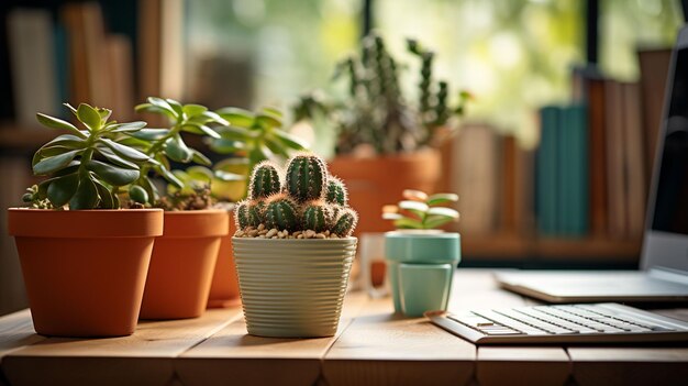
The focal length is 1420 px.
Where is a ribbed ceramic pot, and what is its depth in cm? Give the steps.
Pixel: (292, 284)
Edge pixels: (240, 289), (347, 278)
Apparent size = √((347 − 240)² + (289 − 278)²) = 108 px
Actual size ≈ 9.3 cm
Depth = focal length × actual size ÷ apparent size = 1420 × 9.3 ÷ 108 = 122.3 cm
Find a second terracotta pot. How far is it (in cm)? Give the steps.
Pixel: (184, 264)
Edge pixels: (161, 318), (206, 210)
Apparent size = √((206 − 161)² + (318 − 210)²) = 117 px
Actual size ≈ 11.0 cm
Depth = focal length × actual size ÷ apparent size = 1420 × 11.0 ÷ 117 = 133.5 cm
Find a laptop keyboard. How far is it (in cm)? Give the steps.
Pixel: (556, 320)
Edge pixels: (446, 316), (675, 329)
Apparent size = √((675 − 446)² + (329 − 316)²) = 229 px
Actual size ≈ 19.9 cm
Depth = focal length × actual size ÷ apparent size = 1420 × 19.9 ÷ 229 = 123.4 cm
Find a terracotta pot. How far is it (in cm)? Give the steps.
Pixel: (85, 267)
Edge pixels: (22, 268), (147, 265)
Apparent size = √((147 − 22)² + (268 − 265)²) = 125 px
Actual size ≈ 10.6 cm
Depth = focal length × actual size ÷ apparent size = 1420 × 10.6 ÷ 125 = 120.4 cm
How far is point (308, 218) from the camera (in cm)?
123.0
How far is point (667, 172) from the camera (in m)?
1.67
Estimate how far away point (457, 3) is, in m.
2.54
